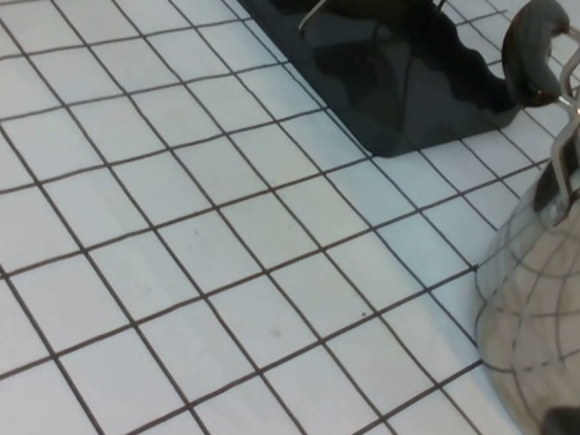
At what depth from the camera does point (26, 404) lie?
330 mm

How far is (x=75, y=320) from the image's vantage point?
0.363 metres

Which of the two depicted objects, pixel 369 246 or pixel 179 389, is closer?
pixel 179 389

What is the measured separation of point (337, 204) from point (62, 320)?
17.5 centimetres

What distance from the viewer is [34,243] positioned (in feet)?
1.260

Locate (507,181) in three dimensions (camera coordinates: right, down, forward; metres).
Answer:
(0.140, -0.023, 0.534)

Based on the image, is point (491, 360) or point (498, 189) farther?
point (498, 189)

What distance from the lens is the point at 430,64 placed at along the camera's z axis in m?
0.574

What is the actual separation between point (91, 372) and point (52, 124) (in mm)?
152

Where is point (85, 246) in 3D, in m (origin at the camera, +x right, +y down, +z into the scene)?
(-0.098, 0.014, 0.392)

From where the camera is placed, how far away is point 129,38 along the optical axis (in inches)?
19.97

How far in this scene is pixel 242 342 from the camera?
38.4 centimetres

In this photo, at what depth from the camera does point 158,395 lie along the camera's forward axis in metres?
0.352

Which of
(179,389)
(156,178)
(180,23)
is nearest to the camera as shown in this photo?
(179,389)

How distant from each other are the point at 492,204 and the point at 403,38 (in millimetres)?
140

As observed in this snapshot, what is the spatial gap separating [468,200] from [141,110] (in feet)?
0.673

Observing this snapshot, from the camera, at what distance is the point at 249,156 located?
47.2cm

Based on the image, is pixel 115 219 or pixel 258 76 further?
pixel 258 76

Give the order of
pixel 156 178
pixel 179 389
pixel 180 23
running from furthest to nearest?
pixel 180 23 → pixel 156 178 → pixel 179 389

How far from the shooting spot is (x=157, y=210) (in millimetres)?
423

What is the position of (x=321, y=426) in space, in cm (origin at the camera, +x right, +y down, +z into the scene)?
(1.4, 9.4, 36.8)

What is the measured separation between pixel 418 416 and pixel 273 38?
0.279 m

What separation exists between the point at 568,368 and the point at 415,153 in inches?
7.86
